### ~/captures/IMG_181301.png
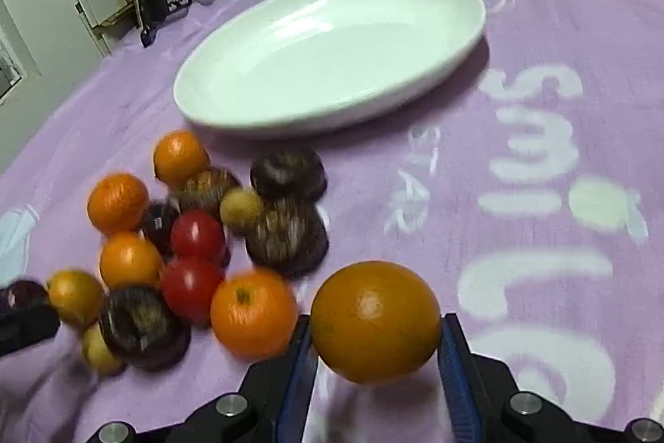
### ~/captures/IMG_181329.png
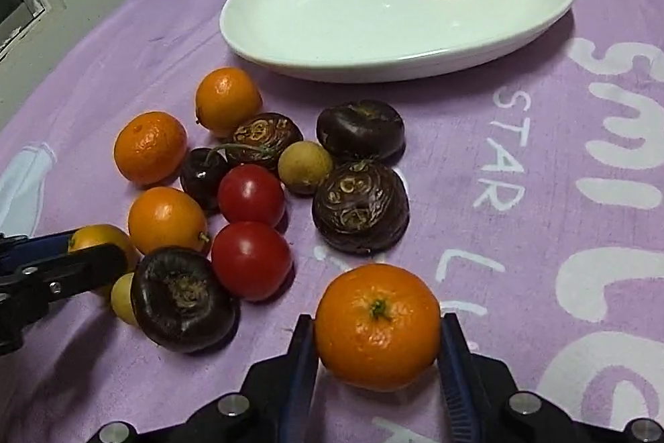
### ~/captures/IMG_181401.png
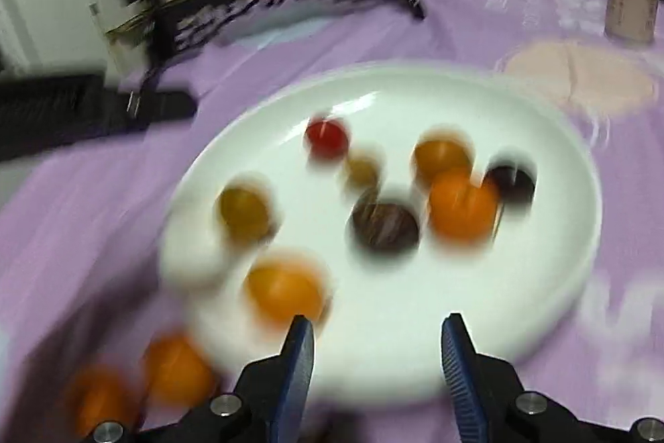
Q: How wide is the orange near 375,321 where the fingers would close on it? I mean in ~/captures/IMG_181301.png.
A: roughly 3.5 centimeters
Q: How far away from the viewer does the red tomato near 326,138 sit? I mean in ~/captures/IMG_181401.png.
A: Close to 27.2 centimeters.
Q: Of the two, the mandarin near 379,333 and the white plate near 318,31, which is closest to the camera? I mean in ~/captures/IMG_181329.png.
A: The mandarin is the nearer one.
